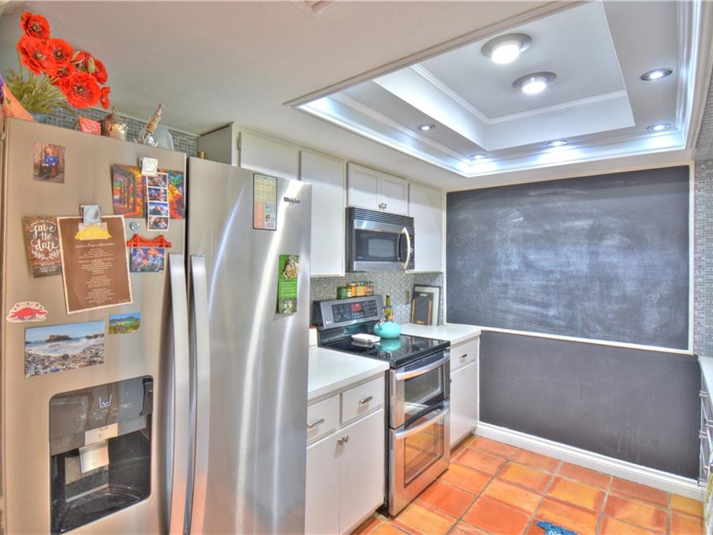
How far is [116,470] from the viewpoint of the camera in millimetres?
1028

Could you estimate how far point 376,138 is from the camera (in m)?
2.08

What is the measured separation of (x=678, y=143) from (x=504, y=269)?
1393mm

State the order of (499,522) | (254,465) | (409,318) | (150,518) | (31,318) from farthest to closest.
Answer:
(409,318), (499,522), (254,465), (150,518), (31,318)

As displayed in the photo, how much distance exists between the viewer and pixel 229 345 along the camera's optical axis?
1.25 metres

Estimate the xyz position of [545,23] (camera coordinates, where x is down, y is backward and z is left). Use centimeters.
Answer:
(-97, -155, -74)

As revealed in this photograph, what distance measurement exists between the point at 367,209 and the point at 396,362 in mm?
1035

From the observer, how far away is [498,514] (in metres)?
2.35

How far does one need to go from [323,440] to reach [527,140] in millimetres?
2176

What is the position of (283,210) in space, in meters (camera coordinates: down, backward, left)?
(-0.21, -1.43, 0.28)

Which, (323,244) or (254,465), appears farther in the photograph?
(323,244)

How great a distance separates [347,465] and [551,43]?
2192mm

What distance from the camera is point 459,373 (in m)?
3.05

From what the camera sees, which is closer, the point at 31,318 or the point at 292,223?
the point at 31,318

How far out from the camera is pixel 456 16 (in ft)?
3.48

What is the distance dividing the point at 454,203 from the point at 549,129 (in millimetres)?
1191

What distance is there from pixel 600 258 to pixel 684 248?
1.54ft

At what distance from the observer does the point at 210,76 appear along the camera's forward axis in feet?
4.51

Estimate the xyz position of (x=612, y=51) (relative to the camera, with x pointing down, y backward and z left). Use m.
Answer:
(-0.97, -1.77, -1.14)

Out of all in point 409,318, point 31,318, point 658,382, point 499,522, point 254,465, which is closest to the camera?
point 31,318

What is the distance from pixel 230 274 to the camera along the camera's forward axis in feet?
4.08

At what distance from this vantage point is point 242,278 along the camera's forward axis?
1.28 m

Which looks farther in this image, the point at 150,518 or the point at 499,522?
the point at 499,522
